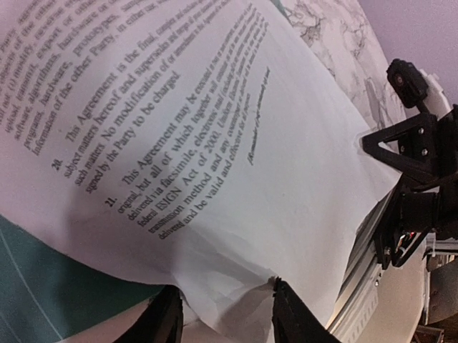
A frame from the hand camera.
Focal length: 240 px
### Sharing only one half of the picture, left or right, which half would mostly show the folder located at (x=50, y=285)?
left

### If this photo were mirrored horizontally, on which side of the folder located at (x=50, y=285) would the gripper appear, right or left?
left

